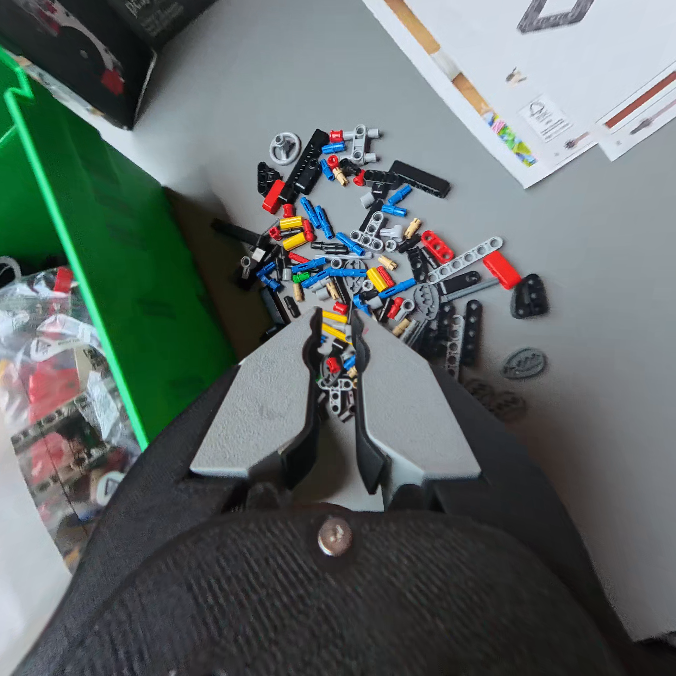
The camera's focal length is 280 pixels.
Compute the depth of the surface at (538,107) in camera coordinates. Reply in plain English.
Roughly 16.5 cm.
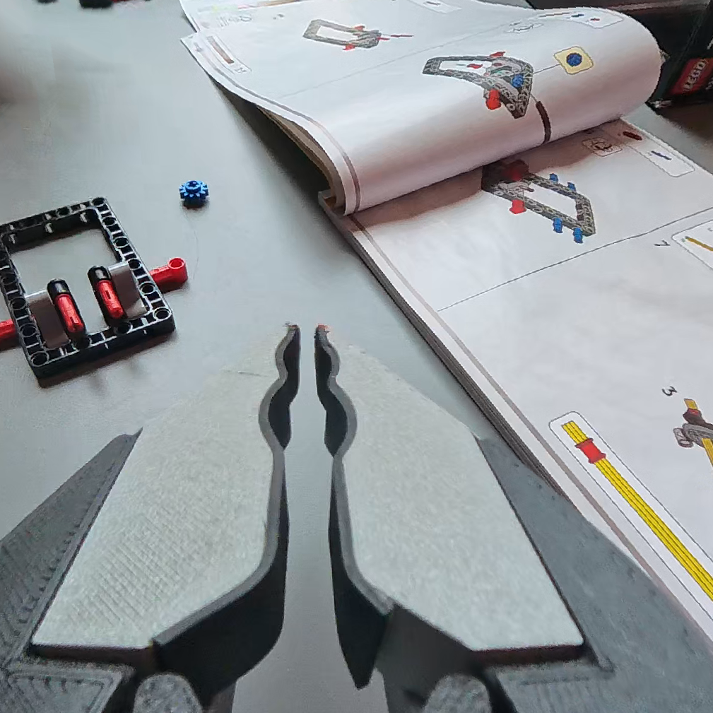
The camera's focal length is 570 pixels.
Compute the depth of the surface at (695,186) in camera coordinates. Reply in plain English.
Roughly 31.1 cm.
